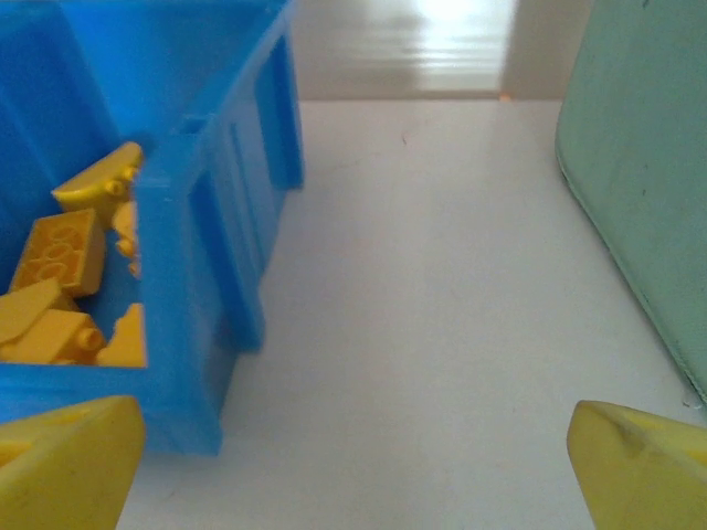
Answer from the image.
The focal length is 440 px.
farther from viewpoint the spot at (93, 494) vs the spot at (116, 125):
the spot at (116, 125)
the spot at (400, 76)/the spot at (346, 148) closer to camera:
the spot at (346, 148)
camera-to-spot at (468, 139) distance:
0.349 meters
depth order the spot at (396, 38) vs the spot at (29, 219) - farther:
the spot at (396, 38)
